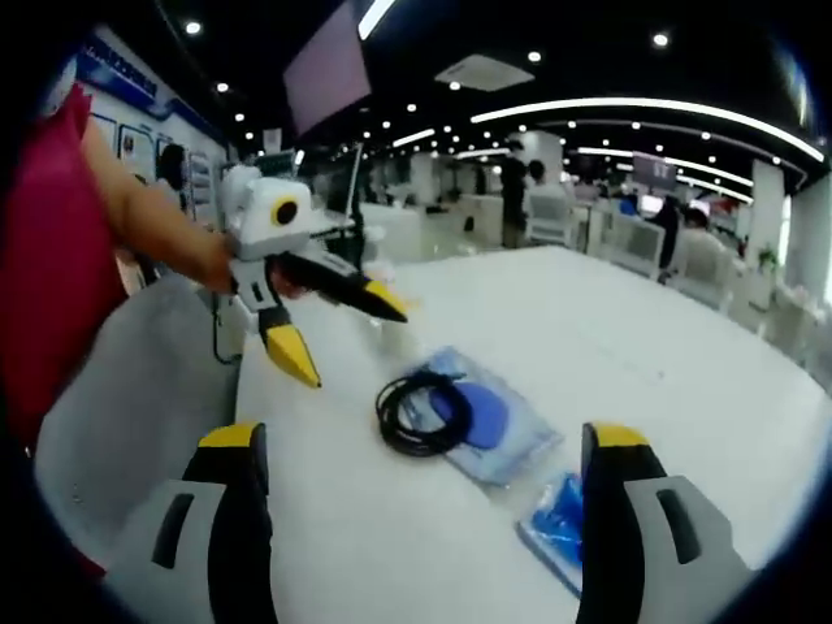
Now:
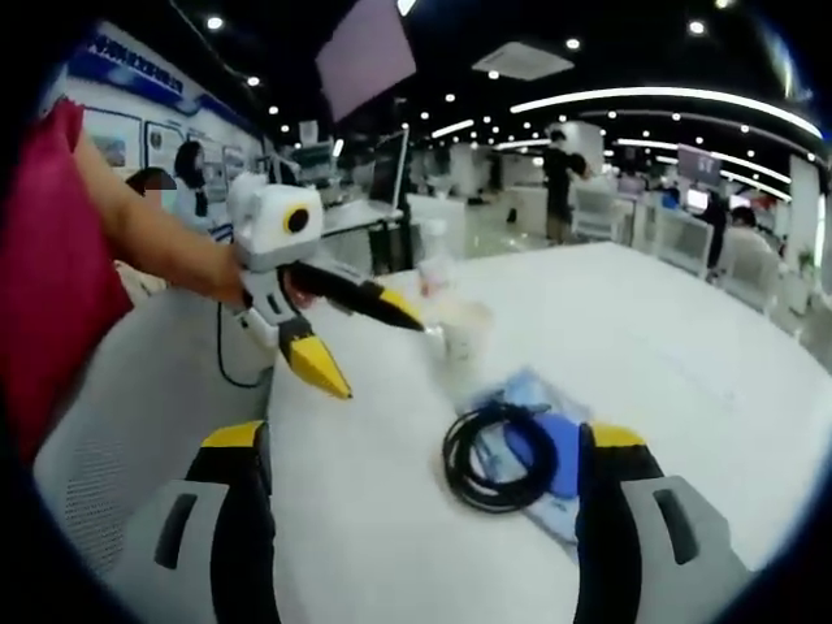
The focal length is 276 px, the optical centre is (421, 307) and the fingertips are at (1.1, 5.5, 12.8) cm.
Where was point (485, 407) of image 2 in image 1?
[412, 376]
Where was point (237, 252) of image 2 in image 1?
[228, 242]
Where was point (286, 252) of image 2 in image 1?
[275, 243]
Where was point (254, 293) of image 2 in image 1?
[240, 281]
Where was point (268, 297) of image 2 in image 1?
[253, 285]
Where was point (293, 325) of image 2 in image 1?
[272, 313]
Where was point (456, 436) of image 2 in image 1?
[389, 398]
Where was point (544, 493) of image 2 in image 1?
[461, 442]
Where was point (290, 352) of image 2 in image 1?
[267, 339]
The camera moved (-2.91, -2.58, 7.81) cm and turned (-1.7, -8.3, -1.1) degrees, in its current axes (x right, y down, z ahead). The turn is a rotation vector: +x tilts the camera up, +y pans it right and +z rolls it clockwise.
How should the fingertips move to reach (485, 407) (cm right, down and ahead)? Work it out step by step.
Same point in image 1: (412, 376)
Lens distortion: too large to triangulate
Depth by eye ≈ 27.0 cm
Right of the camera ≈ 6.7 cm
Down from the camera ≈ 10.5 cm
From the fingertips = (right, down, depth) - fingertips = (6.7, 10.5, 27.0) - (1.1, 5.5, 12.8) = (5.6, 5.0, 14.2) cm
Is that point where the fingertips would close? no
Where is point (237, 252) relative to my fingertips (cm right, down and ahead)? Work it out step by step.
Same point in image 1: (228, 242)
Lens distortion: too large to triangulate
Depth by eye ≈ 20.1 cm
Right of the camera ≈ -16.3 cm
Down from the camera ≈ -4.8 cm
From the fingertips = (right, down, depth) - fingertips = (-16.3, -4.8, 20.1) - (1.1, 5.5, 12.8) = (-17.4, -10.3, 7.3) cm
Is that point where the fingertips would close? no
